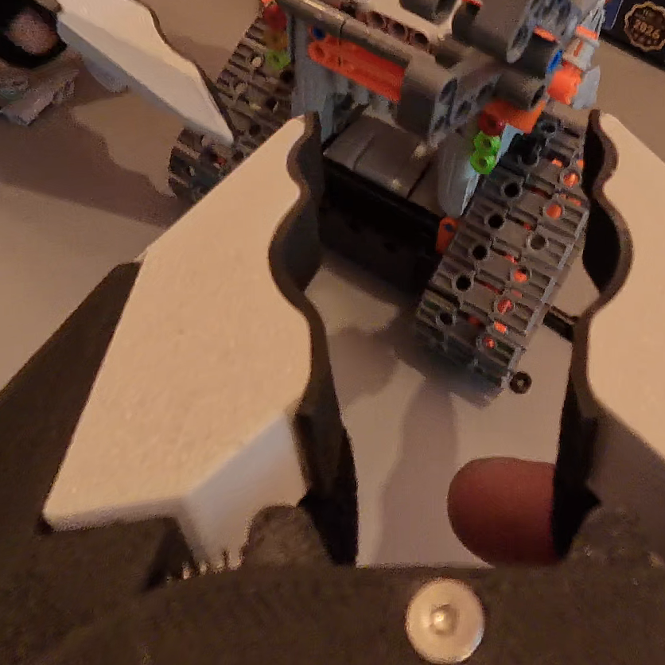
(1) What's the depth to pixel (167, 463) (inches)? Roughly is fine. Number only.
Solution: 3
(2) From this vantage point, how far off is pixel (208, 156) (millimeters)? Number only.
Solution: 251
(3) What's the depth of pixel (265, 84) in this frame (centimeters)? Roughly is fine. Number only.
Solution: 24
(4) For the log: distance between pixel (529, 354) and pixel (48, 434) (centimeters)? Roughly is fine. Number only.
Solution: 20
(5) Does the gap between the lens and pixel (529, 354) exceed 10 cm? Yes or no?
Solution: Yes.
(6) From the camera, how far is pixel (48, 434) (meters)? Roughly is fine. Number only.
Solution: 0.08
